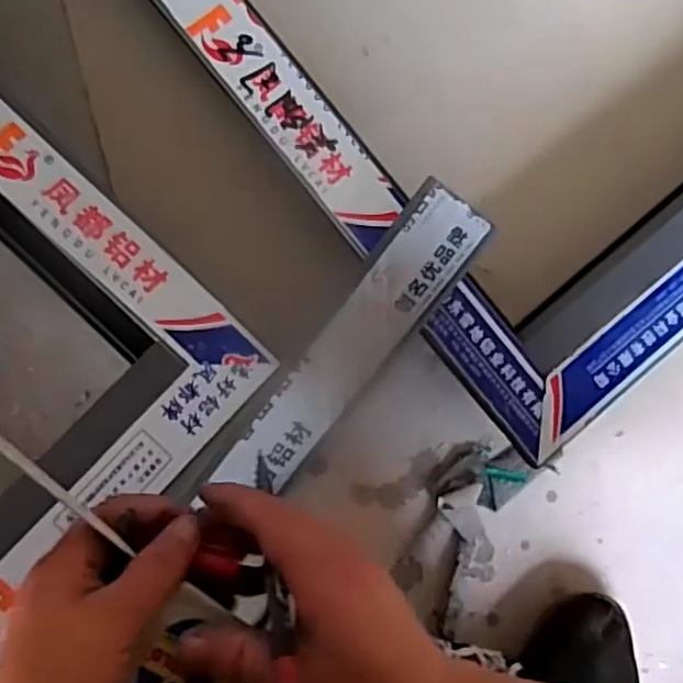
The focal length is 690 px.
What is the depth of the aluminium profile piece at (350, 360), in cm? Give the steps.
Edges: (444, 187), (182, 501)
Actual span ≈ 24.8 cm
Span in the image = √((444 - 182)² + (501 - 187)²) = 409 px
Distance = focal length · actual span / span in the image = 690 · 24.8 / 409 = 41.8 cm
